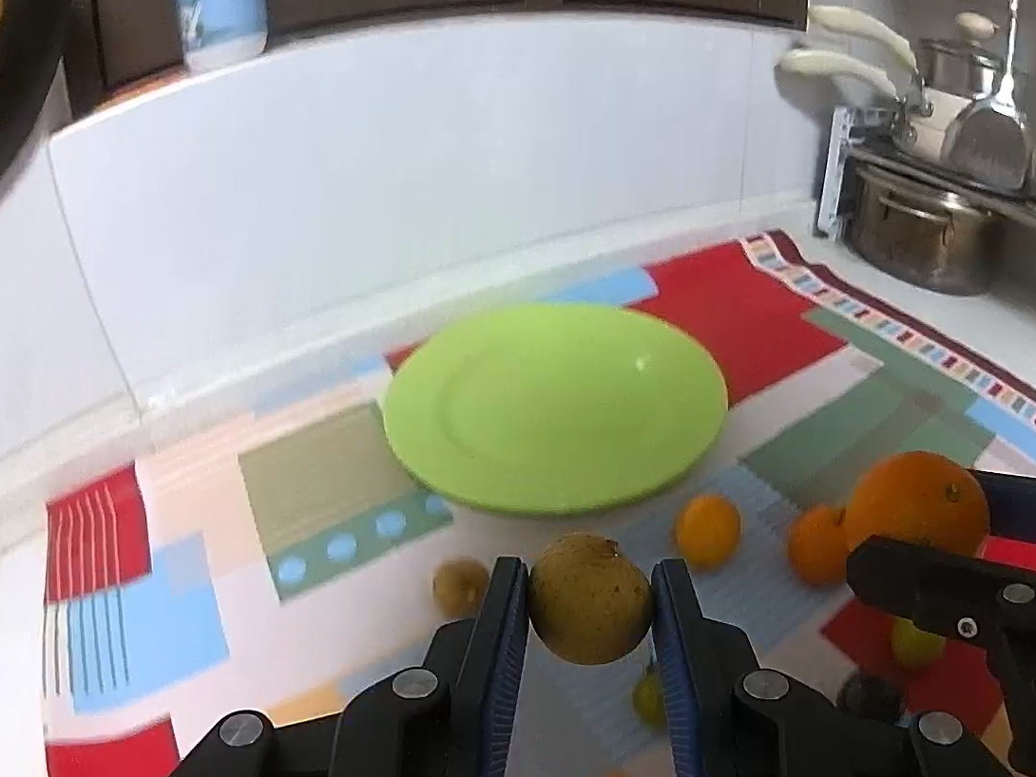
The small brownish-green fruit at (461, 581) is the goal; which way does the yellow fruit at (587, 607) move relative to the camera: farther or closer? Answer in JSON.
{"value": "farther"}
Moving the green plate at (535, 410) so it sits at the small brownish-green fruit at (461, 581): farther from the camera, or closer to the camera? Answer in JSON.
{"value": "closer"}
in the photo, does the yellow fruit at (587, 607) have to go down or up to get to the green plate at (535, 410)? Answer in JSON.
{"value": "up"}
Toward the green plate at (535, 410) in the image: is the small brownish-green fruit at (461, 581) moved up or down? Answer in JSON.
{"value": "up"}
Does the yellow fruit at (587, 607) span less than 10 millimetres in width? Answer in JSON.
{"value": false}
